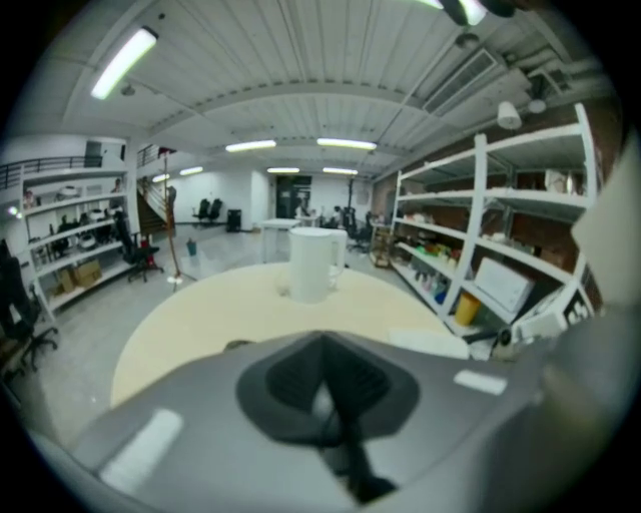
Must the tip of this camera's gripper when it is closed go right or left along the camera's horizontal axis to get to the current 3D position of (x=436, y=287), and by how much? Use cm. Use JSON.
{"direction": "right", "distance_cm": 131.4}

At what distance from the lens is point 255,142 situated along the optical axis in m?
2.540

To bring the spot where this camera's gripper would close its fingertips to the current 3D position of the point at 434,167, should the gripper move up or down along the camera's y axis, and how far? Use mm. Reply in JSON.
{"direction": "up", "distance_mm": 1233}

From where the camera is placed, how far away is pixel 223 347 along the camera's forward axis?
289 mm

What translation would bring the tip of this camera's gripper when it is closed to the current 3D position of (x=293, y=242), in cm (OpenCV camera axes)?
(-9.9, -9.5, 36.5)

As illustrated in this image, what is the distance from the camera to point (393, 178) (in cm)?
368.6

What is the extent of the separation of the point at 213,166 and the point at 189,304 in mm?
5209

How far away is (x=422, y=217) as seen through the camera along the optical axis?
2.069 m

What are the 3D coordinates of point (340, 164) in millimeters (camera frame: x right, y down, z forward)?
(574, -2985, 4469)

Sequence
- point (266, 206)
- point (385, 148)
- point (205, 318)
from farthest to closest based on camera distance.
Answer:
point (266, 206), point (385, 148), point (205, 318)

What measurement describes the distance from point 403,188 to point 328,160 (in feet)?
9.317

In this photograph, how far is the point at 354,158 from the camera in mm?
3986

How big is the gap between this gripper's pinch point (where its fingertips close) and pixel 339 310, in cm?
39.9

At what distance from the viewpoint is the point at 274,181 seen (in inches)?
203.39

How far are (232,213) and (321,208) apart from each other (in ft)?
9.761

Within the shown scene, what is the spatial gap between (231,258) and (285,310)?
268.5 cm

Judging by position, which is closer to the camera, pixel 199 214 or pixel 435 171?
pixel 435 171

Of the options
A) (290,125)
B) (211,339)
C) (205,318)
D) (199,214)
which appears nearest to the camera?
(211,339)

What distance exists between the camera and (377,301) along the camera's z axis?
0.543 m

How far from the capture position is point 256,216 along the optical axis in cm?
461.6

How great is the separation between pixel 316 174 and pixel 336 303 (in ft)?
17.900

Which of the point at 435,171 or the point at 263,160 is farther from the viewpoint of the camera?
the point at 263,160

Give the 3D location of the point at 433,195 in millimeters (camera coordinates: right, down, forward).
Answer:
(1455, -792, 1643)

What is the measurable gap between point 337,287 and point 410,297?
0.315 metres

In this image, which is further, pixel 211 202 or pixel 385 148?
pixel 211 202

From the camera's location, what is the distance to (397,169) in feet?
11.232

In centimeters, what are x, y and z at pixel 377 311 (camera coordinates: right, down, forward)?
(18.8, 19.1, 48.5)
